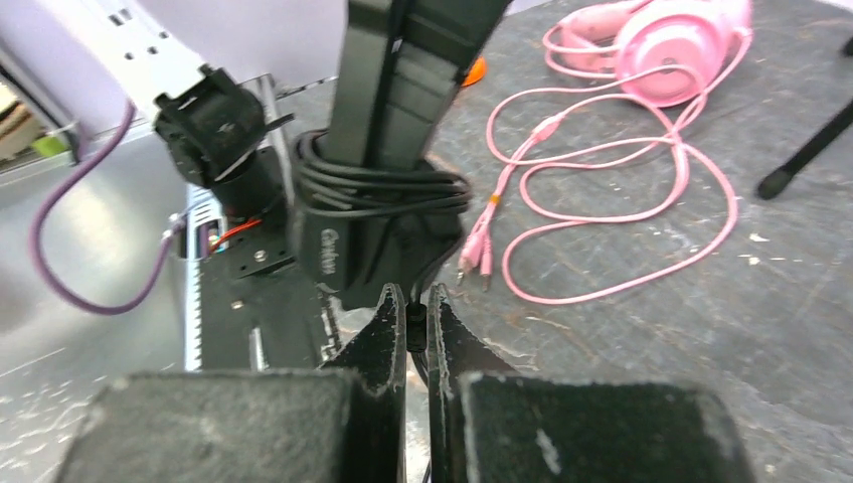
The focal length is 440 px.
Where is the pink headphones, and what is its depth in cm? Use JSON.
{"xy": [682, 32], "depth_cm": 41.2}
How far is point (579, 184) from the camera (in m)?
0.427
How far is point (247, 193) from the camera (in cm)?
43.7
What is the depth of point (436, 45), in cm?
13.7
